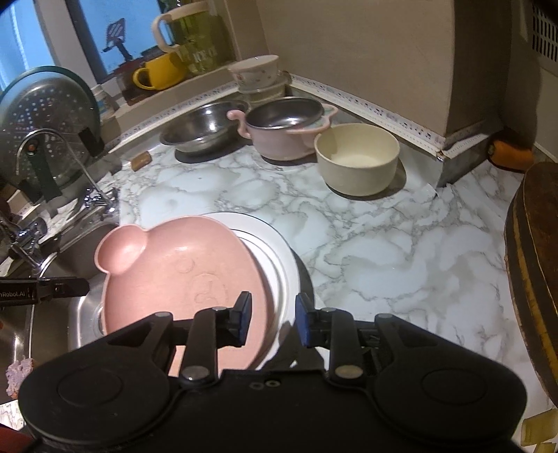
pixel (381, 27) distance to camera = 23.5 centimetres.
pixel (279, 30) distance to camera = 44.1 centimetres.
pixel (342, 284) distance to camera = 25.5 centimetres.
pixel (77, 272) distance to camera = 49.2 centimetres.
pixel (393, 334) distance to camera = 7.2 centimetres.
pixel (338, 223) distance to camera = 30.6 centimetres.
